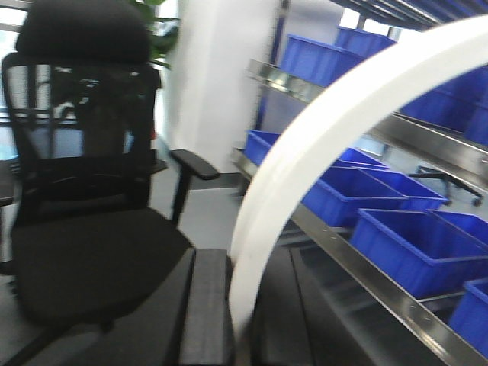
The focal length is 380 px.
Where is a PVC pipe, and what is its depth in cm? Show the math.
Pixel: (320, 129)
Opposite edges: (234, 264), (453, 22)
Size in pixels = √((453 − 234)² + (264 − 22)²) = 326 px
Physical size ≈ 7.1 cm
Depth = focal length × physical size ÷ size in pixels = 380 × 7.1 ÷ 326 = 8.3 cm
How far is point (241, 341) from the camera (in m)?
0.085
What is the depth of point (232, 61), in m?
2.086
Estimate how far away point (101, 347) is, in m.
0.066
